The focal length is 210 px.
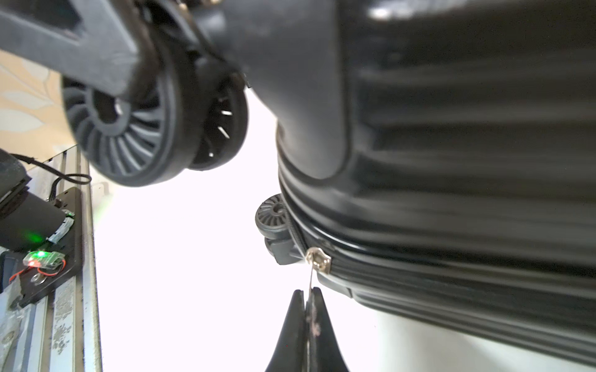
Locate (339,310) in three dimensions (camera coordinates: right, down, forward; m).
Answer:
(0.035, 0.101, 0.179)

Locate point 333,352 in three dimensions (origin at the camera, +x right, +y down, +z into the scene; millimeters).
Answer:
(10, 46, 62)

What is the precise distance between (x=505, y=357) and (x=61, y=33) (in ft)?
0.892

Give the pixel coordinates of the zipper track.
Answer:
(419, 274)

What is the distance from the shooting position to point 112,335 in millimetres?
208

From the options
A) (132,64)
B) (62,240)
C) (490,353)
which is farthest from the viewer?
(62,240)

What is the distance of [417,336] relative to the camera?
0.157 meters

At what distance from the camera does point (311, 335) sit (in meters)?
0.069

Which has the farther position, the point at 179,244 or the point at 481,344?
the point at 179,244

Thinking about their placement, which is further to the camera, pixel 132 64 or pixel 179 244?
pixel 179 244

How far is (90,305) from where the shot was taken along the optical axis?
0.768 ft

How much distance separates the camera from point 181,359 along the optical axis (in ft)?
0.594

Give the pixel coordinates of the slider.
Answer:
(319, 259)

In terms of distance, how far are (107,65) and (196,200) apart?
10.21 inches

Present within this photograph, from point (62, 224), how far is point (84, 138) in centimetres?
34.6

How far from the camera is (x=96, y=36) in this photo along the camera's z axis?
0.206ft

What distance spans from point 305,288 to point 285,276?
0.076ft

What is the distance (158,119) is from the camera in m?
0.072

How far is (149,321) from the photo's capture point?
0.208 meters
